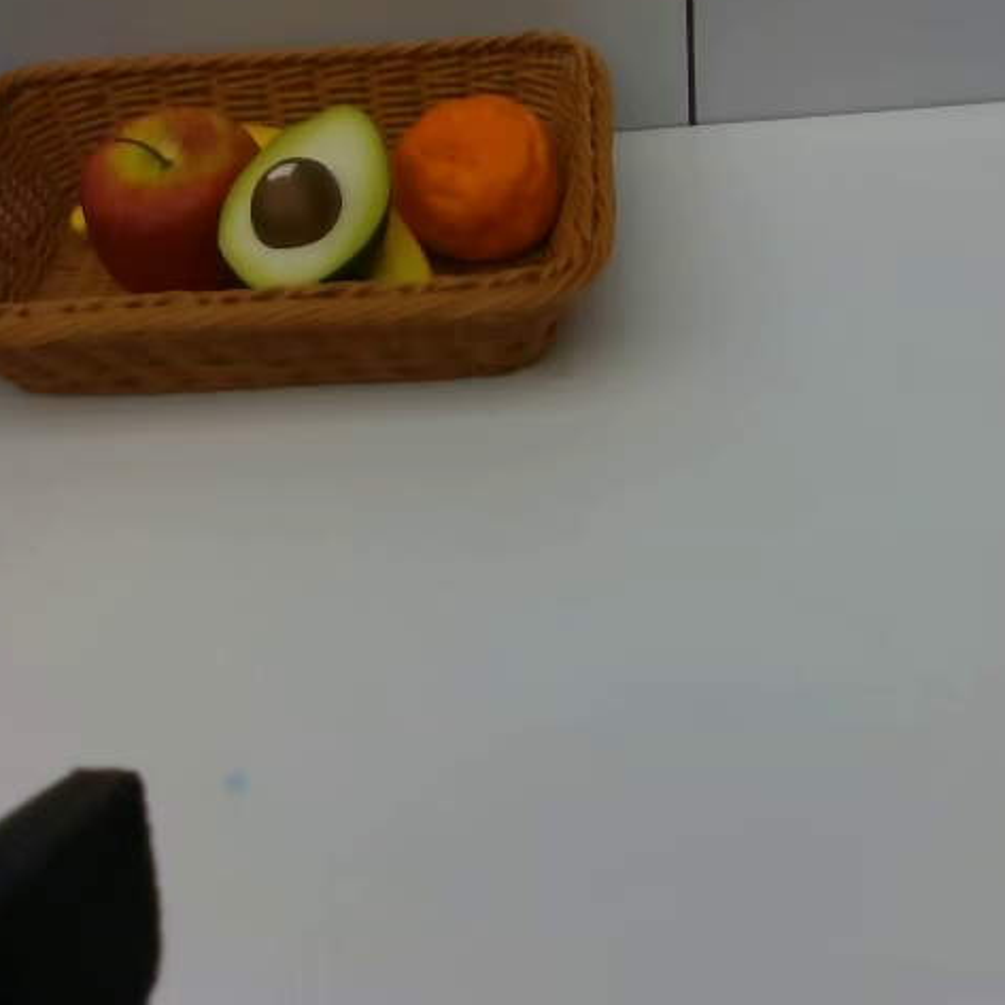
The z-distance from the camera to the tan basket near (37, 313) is 19.6 inches.
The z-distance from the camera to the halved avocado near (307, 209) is 20.1 inches.
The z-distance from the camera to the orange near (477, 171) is 21.8 inches.
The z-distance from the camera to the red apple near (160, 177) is 20.9 inches.
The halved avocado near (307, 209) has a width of 2.7 inches.
